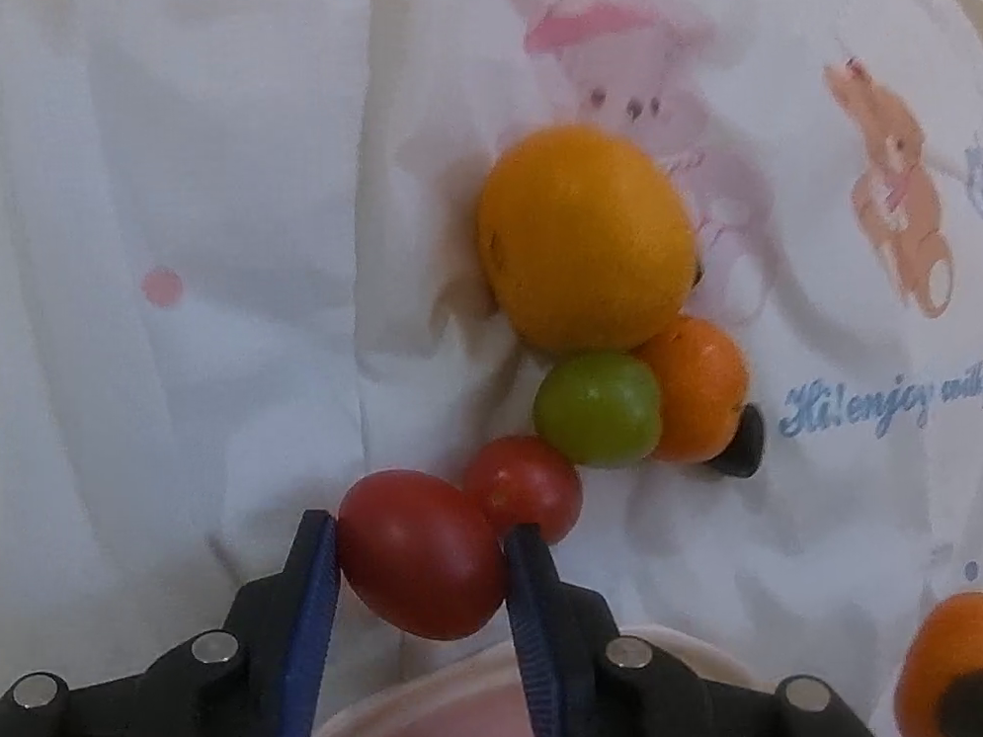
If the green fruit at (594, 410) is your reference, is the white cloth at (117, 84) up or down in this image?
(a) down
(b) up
(b) up

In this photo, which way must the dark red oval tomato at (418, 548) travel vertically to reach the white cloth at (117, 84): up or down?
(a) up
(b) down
(a) up

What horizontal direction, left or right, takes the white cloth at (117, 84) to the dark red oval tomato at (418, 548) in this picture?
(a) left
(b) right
(b) right

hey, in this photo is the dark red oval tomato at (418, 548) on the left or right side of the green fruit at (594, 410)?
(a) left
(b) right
(a) left

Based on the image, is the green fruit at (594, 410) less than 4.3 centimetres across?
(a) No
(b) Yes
(b) Yes

